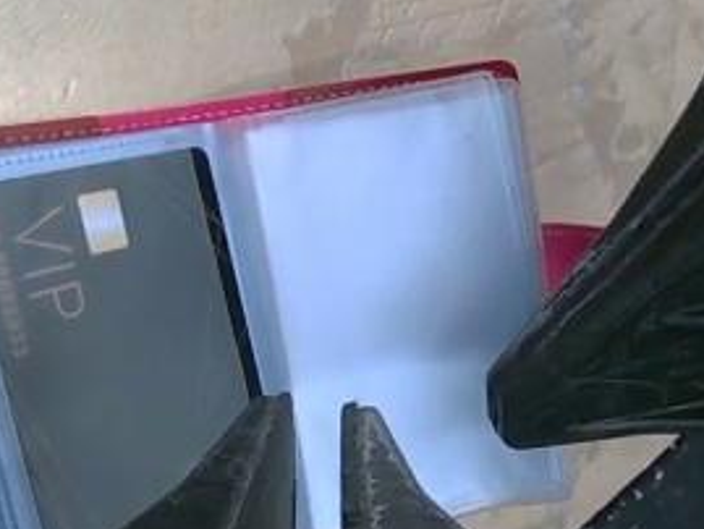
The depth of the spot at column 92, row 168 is 7 inches.
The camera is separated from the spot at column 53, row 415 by 7 inches.
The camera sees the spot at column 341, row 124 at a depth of 9 inches.
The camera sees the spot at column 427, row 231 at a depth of 9 inches.
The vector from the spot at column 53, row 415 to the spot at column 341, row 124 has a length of 3 inches.
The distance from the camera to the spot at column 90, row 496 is 7 inches.
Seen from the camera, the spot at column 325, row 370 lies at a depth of 9 inches.
